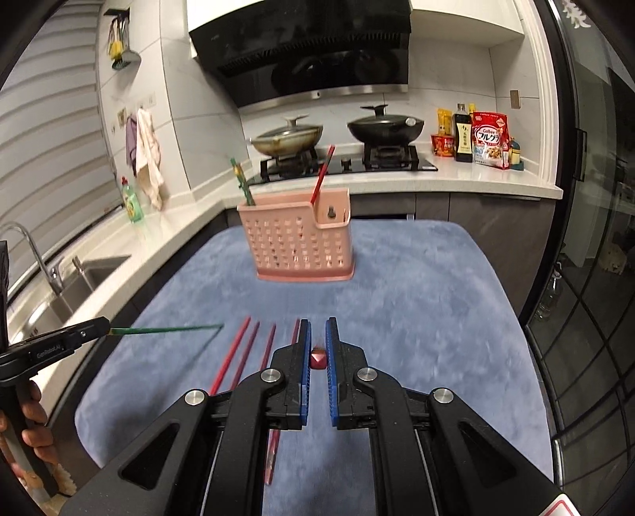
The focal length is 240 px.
Prompt: Give me the depth of pixel column 133, row 385. Answer in mm.
Response: 270 millimeters

Prompt: What's the distance to pixel column 472, row 308 from the camera position? Answer in mm.
Response: 320 millimeters

Prompt: For this image, determine the depth of pixel column 415, row 143. Answer in mm.
Response: 1114 millimeters

Prompt: What depth does the camera see pixel column 307, row 455 at? Answer in mm.
Response: 196 millimeters

Prompt: Which is nearer to the camera, would you say: pixel column 411, row 276 or pixel column 339, row 376?
Response: pixel column 339, row 376

Prompt: Estimate the camera's range to pixel column 147, row 189. Answer in mm.
Response: 808 millimeters

